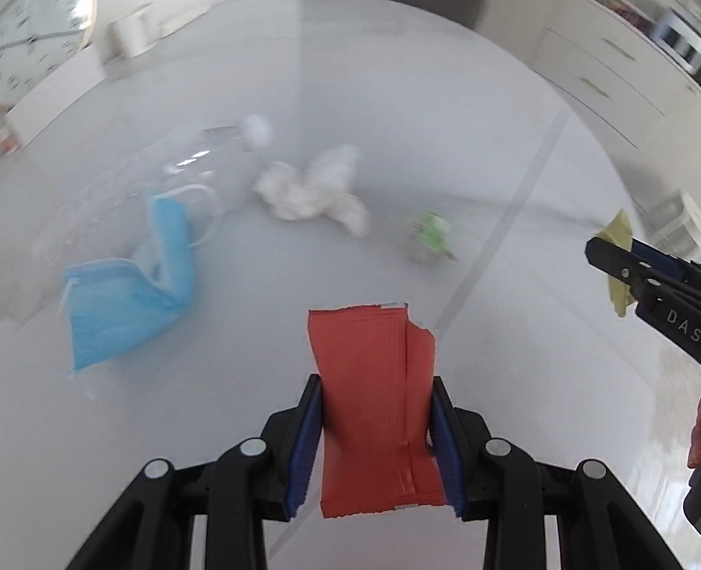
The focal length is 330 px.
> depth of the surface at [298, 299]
22.5 cm.
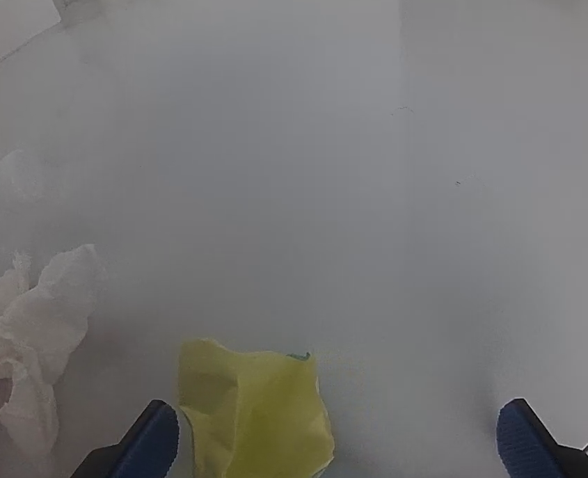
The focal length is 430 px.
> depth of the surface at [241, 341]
14.1 cm.
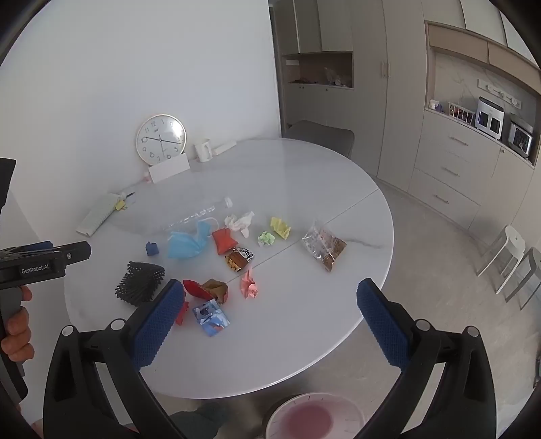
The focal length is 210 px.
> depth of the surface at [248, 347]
32.2 cm.
